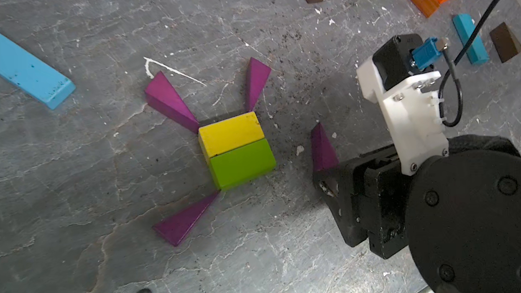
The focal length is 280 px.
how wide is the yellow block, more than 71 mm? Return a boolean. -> false
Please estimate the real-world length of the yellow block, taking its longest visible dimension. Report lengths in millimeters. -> around 60 mm
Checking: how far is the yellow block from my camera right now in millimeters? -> around 279 mm
